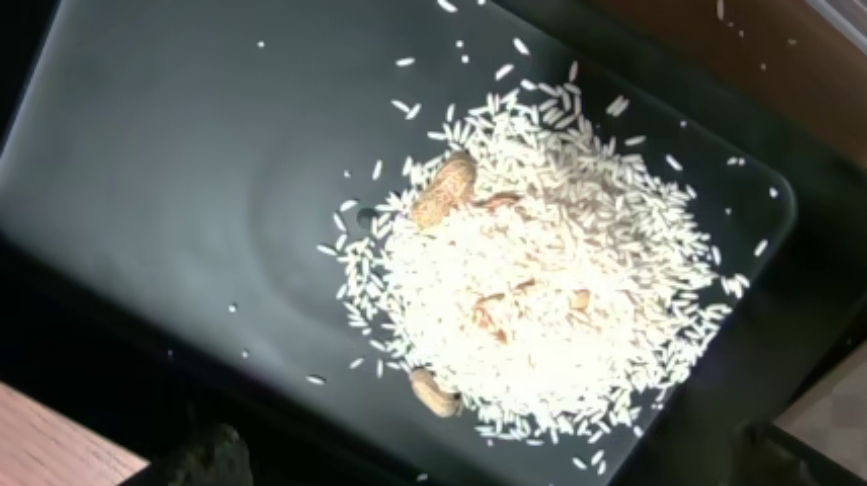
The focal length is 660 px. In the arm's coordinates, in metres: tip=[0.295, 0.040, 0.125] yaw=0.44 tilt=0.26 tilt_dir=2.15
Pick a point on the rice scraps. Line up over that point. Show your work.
Rice scraps: at (525, 298)
Going straight down, the gripper lands at: (492, 254)
Offset right in the picture: about 0.012 m
Offset up in the picture: about -0.015 m
Picture right, in the arm's axes = (cos(yaw), sin(yaw)) = (cos(0.44), sin(0.44)) = (0.905, 0.426)
Picture up, in the arm's axes = (-sin(yaw), cos(yaw)) = (-0.426, 0.905)
Move = offset right * picture right + offset up * picture up = 0.012 * (0.905, 0.426) + (-0.015) * (-0.426, 0.905) = (0.017, -0.008) m
New position = tip + move = (0.295, 0.040) + (0.017, -0.008) = (0.312, 0.032) m
Distance to move = sqrt(0.017^2 + (-0.008)^2) = 0.019 m
Lined up before the move (within 0.02 m)? 0.019 < 0.02, so yes
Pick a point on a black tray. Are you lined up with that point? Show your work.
Black tray: at (94, 102)
Going straight down, the gripper lands at: (492, 254)
Offset right in the picture: about -0.138 m
Offset up in the picture: about 0.048 m
Picture right, in the arm's axes = (cos(yaw), sin(yaw)) = (cos(0.44), sin(0.44)) = (0.905, 0.426)
Picture up, in the arm's axes = (-sin(yaw), cos(yaw)) = (-0.426, 0.905)
Move = offset right * picture right + offset up * picture up = -0.138 * (0.905, 0.426) + 0.048 * (-0.426, 0.905) = (-0.145, -0.015) m
New position = tip + move = (0.295, 0.040) + (-0.145, -0.015) = (0.150, 0.025) m
Distance to move = sqrt((-0.145)^2 + (-0.015)^2) = 0.146 m
Lined up (within 0.02 m)? 0.146 >= 0.02, so no
